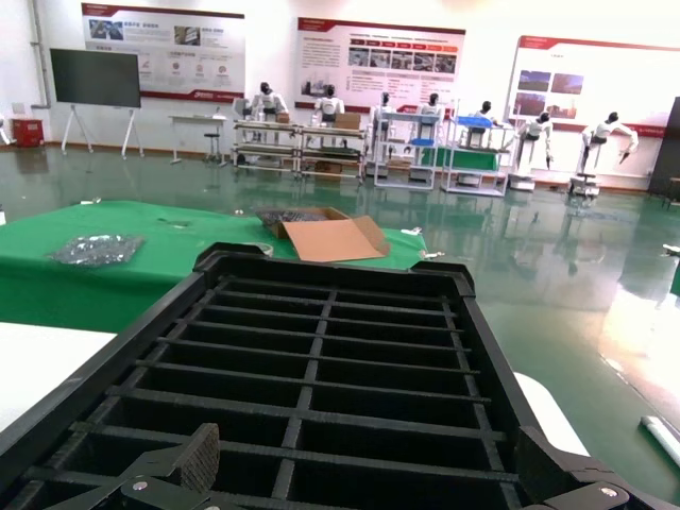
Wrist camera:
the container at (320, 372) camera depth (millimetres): 378
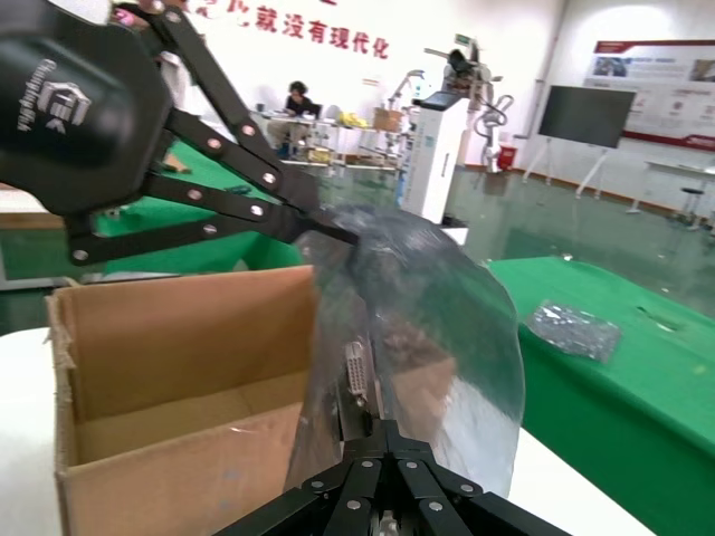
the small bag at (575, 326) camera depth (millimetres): 923
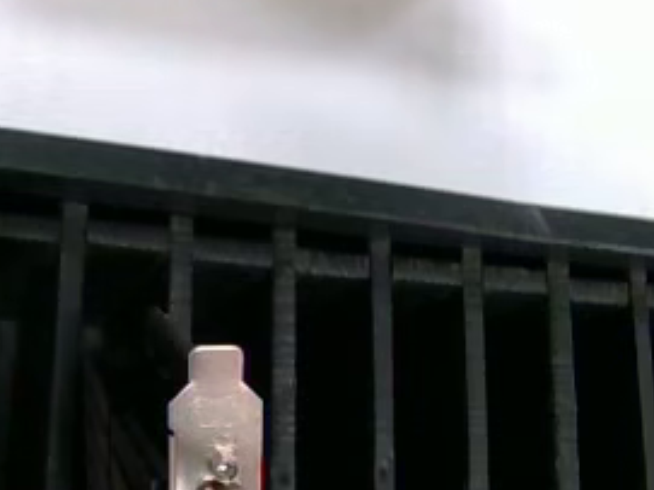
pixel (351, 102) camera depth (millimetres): 536
